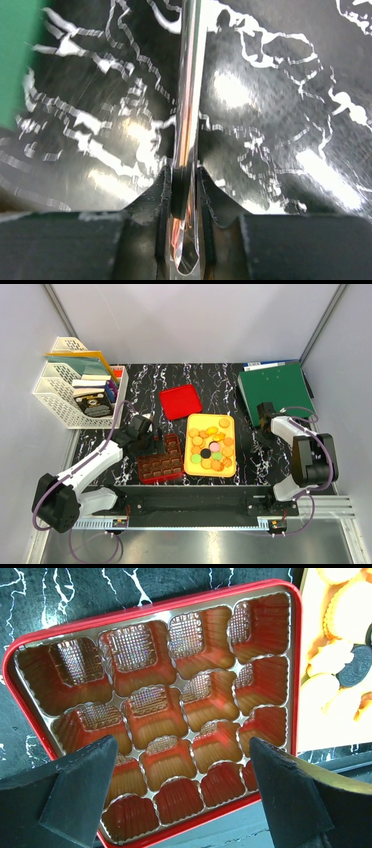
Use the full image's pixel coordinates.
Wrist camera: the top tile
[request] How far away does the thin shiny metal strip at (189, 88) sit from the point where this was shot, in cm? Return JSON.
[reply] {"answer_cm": 12.4}
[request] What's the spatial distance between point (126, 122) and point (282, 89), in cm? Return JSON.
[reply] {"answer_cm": 9.6}
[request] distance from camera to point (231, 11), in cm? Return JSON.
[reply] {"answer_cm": 11.4}
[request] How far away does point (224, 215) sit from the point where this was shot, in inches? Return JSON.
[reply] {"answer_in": 2.9}
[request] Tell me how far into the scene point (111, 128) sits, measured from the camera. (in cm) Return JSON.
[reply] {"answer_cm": 14.1}
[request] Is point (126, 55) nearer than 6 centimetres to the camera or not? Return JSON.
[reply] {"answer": false}
